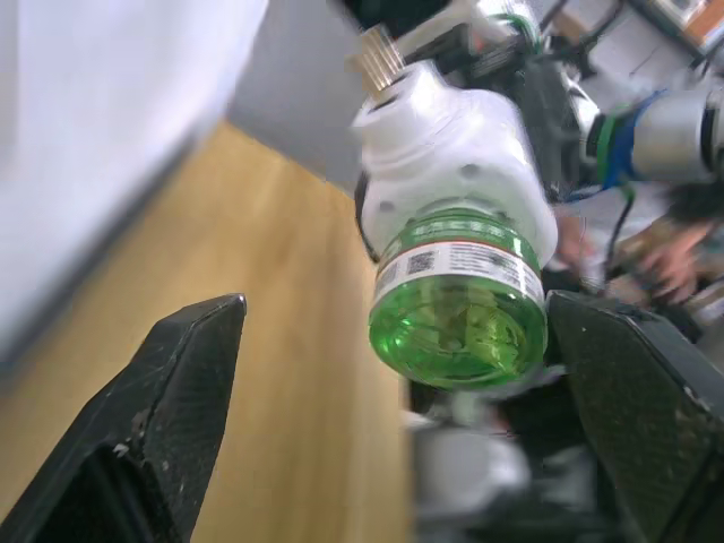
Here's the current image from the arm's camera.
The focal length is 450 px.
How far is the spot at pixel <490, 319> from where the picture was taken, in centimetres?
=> The spot at pixel <490, 319> sits about 9.8 centimeters away.
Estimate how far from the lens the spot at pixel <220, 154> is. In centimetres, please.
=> I'd estimate 53.2 centimeters.
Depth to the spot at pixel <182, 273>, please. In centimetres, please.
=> Maybe 38.8 centimeters.
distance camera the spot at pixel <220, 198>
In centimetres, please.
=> Roughly 48.0 centimeters.
